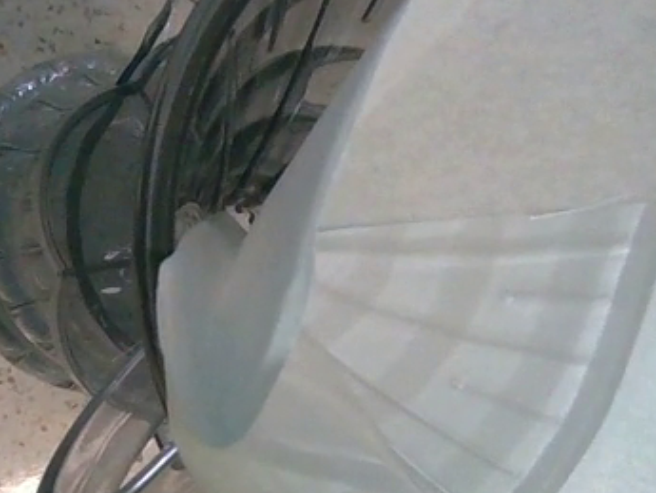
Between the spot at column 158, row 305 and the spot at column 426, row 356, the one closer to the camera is the spot at column 158, row 305.
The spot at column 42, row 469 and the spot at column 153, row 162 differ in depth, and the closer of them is the spot at column 153, row 162.
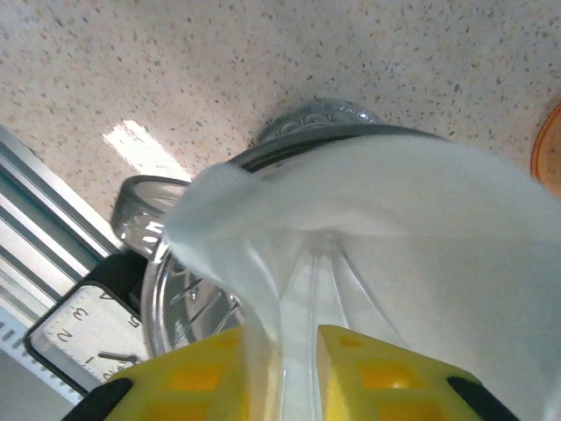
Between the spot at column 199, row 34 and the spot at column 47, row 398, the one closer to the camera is the spot at column 199, row 34.
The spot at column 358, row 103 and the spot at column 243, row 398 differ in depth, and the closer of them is the spot at column 243, row 398.
